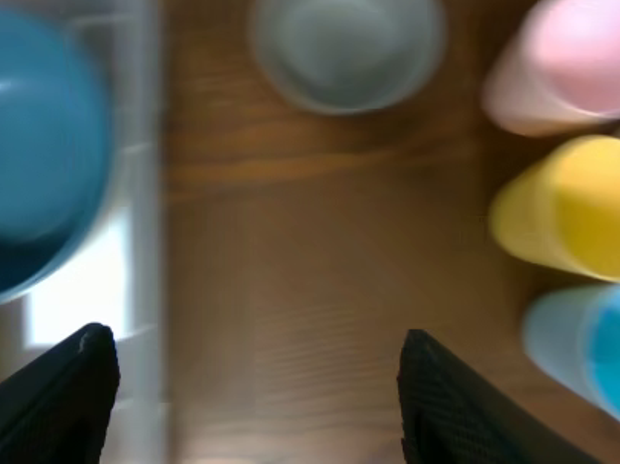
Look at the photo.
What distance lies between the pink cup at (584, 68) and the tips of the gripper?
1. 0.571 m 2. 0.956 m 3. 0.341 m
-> 3
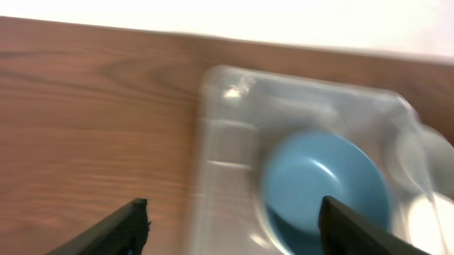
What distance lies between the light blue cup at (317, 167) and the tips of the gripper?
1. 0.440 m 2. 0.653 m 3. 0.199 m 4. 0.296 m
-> 4
